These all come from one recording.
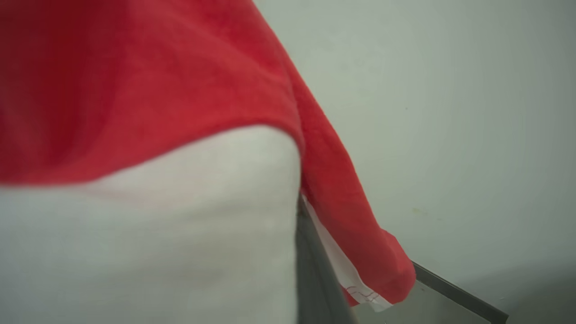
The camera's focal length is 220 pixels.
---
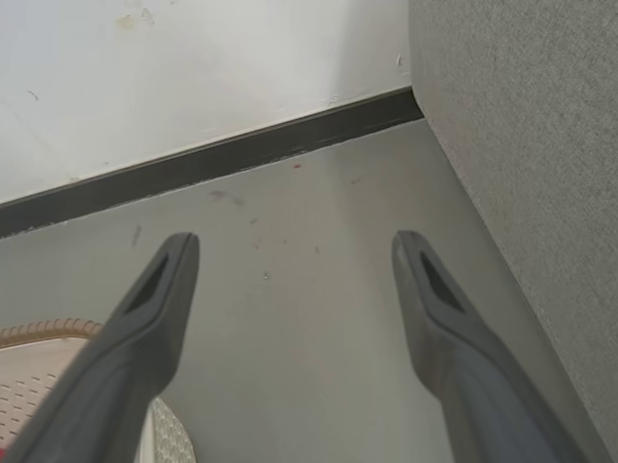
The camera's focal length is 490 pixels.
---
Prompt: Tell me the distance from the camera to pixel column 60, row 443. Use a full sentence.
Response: In camera coordinates, pixel column 60, row 443 has a depth of 62 millimetres.

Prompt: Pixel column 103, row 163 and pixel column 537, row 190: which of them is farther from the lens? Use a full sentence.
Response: Between pixel column 103, row 163 and pixel column 537, row 190, the object deeper in the scene is pixel column 103, row 163.

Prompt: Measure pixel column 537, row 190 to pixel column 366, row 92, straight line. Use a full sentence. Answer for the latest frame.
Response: From pixel column 537, row 190 to pixel column 366, row 92 it is 319 millimetres.

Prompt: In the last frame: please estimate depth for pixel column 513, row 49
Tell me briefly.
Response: The depth of pixel column 513, row 49 is 236 millimetres.

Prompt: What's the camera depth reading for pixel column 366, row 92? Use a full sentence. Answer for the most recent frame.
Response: Measured from the camera, pixel column 366, row 92 is 529 millimetres away.

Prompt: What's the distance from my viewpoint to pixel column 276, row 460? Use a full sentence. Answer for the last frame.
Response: From the lens, pixel column 276, row 460 is about 389 millimetres away.

